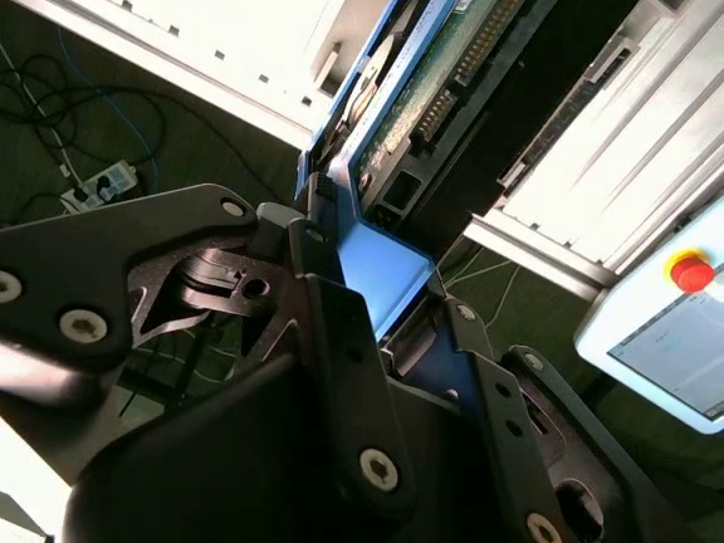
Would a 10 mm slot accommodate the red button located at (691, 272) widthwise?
Nope.
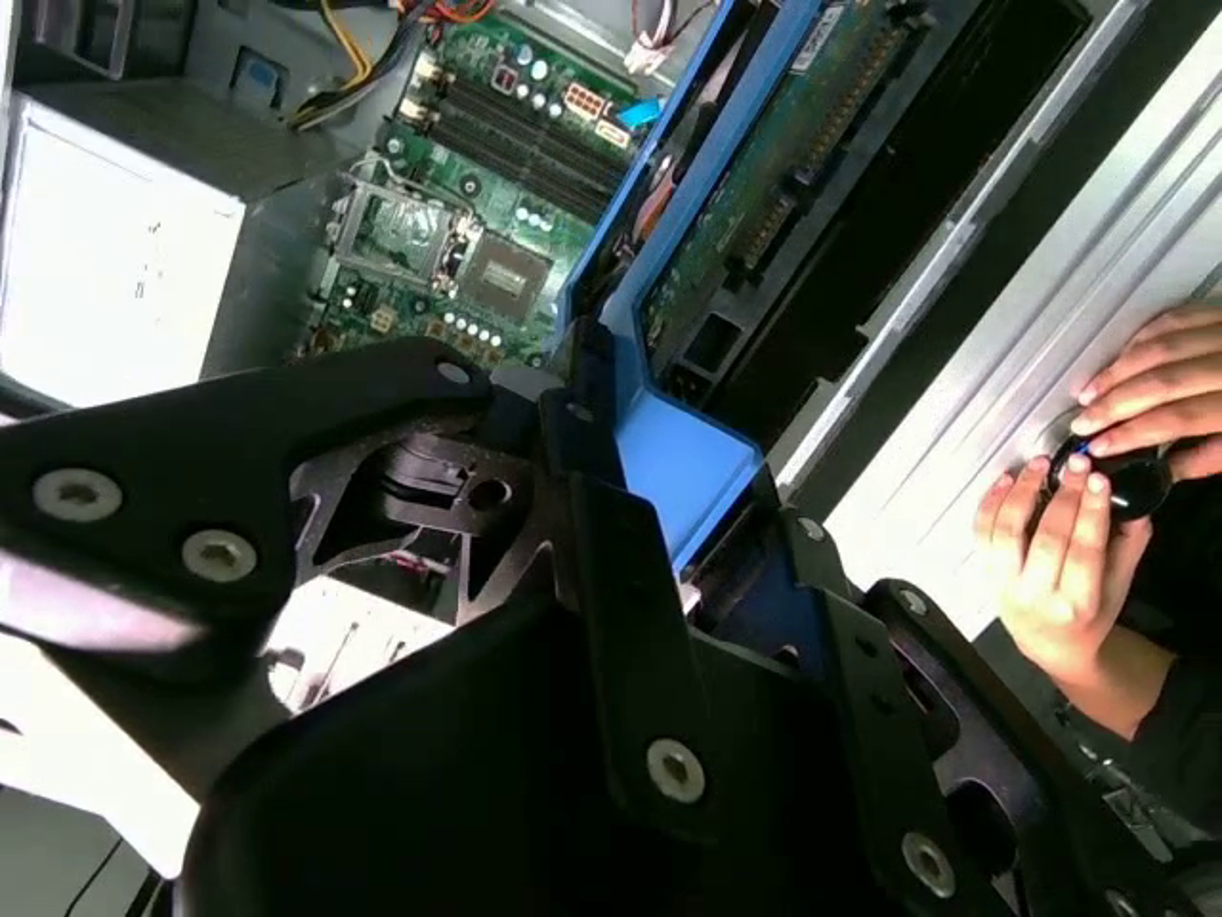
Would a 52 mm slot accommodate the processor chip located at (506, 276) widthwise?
Yep.
